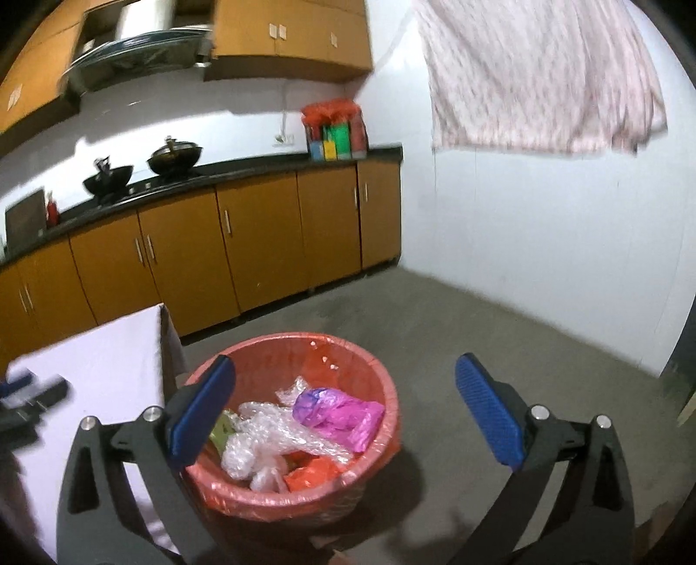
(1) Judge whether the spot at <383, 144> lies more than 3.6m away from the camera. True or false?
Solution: False
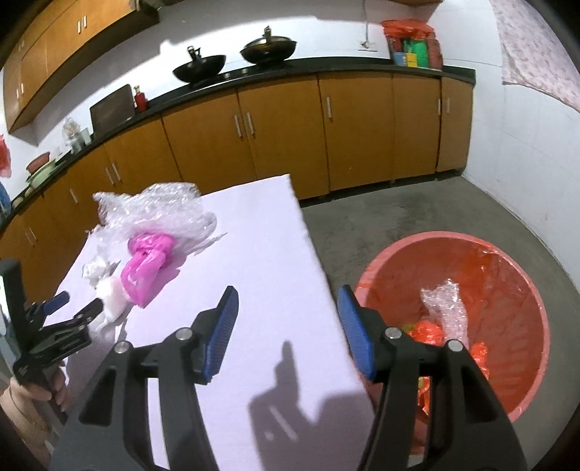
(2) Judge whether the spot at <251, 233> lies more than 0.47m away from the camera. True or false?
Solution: False
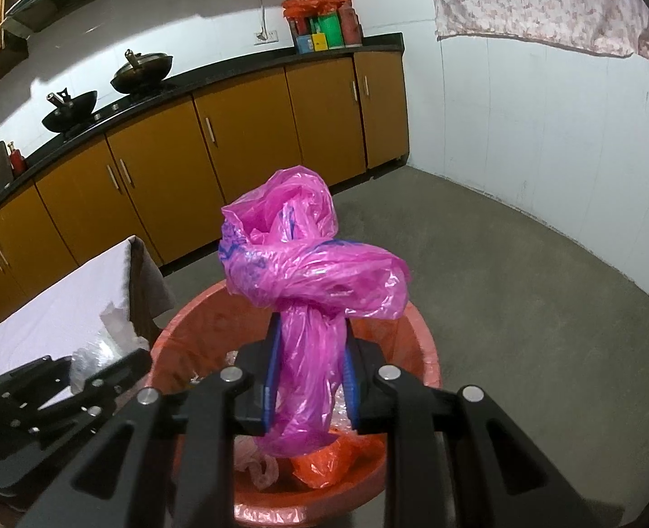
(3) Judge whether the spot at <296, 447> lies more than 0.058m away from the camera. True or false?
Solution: True
